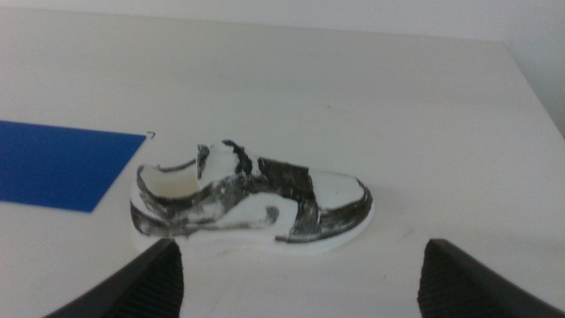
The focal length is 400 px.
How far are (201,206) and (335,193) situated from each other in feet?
0.306

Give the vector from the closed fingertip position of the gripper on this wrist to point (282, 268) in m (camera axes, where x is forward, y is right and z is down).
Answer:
(0.151, -0.007, 0.043)

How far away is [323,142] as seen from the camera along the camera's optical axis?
1.233ft

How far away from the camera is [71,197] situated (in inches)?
12.43

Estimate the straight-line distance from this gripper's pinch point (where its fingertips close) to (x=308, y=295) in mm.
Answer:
148

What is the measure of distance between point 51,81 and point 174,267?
0.439 meters

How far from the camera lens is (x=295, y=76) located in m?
0.478

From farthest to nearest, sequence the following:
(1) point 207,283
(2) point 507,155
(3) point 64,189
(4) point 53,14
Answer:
1. (4) point 53,14
2. (2) point 507,155
3. (3) point 64,189
4. (1) point 207,283

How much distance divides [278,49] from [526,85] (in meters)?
0.308

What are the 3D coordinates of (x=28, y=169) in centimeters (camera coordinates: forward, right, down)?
(34.1, -21.6, 0.9)

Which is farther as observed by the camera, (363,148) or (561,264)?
(363,148)

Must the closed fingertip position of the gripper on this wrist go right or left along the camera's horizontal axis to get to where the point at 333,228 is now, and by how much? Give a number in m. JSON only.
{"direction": "right", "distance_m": 0.028}

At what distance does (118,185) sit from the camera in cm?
33.0

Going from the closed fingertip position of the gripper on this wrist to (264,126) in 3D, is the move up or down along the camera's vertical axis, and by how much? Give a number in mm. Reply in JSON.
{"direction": "up", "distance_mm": 63}

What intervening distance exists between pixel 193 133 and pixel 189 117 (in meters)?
0.028

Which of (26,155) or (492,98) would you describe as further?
(492,98)

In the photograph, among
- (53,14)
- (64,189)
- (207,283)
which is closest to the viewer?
(207,283)

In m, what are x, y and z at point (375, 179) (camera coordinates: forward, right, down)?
(0.335, 0.078, 0.018)

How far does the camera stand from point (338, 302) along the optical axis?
25.2cm

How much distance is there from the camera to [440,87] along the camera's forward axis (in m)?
0.463

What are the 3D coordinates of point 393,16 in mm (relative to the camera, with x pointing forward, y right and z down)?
(555, 153, -196)

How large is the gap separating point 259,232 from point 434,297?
175mm

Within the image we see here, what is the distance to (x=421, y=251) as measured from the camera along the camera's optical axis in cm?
28.0

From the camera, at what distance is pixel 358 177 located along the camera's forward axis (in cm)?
33.8

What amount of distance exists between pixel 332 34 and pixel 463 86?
0.203 m

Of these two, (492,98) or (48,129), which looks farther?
(492,98)

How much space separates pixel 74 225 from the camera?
298 mm
